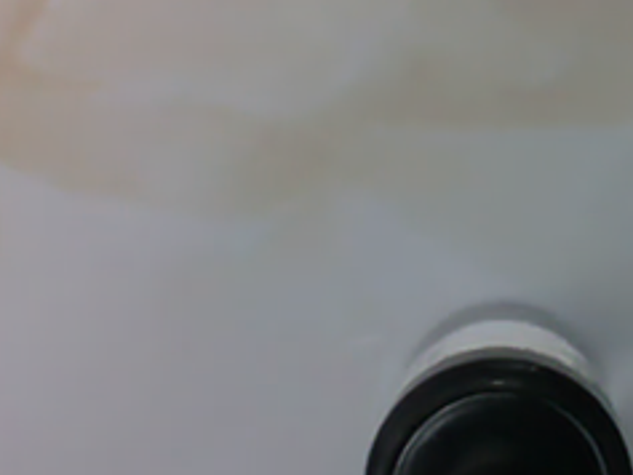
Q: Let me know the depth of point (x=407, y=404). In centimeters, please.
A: 29 cm.
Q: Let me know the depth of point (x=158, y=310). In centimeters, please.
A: 41 cm.
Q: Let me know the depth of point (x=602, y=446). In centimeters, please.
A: 28 cm.
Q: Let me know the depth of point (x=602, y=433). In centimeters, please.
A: 28 cm.
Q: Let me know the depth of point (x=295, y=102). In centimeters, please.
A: 40 cm.
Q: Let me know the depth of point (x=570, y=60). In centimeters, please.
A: 39 cm.
